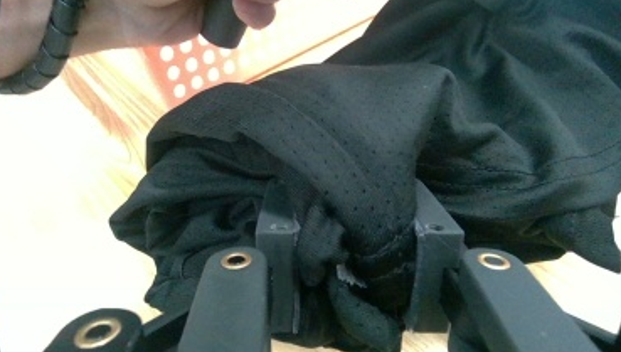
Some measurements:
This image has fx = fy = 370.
**Question:** Guess how far point (345, 196) is from the lens.
A: 14.5 cm
B: 8.0 cm
C: 2.4 cm
D: 4.4 cm
**Answer:** B: 8.0 cm

**Question:** How far apart, point to point, are point (300, 135) and point (12, 56)?
A: 37.9 cm
B: 9.7 cm
C: 24.1 cm
D: 15.3 cm
**Answer:** D: 15.3 cm

**Question:** Tell which is farther away: point (12, 56) or point (300, 135).
A: point (300, 135)
B: point (12, 56)
**Answer:** B: point (12, 56)

